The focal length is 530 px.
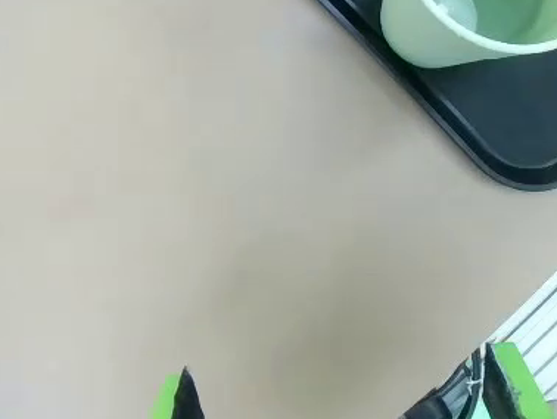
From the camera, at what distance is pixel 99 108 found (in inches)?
13.66

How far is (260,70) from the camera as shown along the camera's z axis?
0.33 metres

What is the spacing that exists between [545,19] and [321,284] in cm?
21.8

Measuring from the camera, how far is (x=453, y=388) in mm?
493

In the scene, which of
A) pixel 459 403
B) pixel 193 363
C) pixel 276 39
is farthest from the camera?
pixel 459 403

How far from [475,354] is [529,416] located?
427 mm

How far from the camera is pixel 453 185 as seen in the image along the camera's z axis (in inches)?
13.21

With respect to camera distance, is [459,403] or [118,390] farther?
[459,403]

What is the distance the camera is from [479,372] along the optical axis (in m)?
0.49

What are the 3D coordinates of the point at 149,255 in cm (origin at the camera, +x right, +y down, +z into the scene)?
(-8.9, 3.2, 36.3)

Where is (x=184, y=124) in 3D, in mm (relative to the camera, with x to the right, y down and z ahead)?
(-62, -55, 344)

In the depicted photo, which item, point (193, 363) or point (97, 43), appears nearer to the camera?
point (97, 43)

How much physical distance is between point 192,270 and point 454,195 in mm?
183

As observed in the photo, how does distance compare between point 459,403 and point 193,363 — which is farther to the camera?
point 459,403

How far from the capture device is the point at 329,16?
1.061 feet

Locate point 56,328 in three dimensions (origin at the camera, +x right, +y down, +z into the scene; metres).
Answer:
(-0.171, 0.091, 0.381)

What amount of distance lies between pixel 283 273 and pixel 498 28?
0.21 m

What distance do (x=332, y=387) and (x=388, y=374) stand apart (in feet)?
0.14

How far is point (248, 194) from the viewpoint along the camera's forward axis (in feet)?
1.14

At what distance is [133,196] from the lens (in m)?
0.36

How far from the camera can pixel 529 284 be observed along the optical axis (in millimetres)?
341

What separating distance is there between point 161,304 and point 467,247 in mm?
215

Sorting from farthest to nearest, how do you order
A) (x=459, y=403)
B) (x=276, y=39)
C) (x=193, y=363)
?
(x=459, y=403) → (x=193, y=363) → (x=276, y=39)
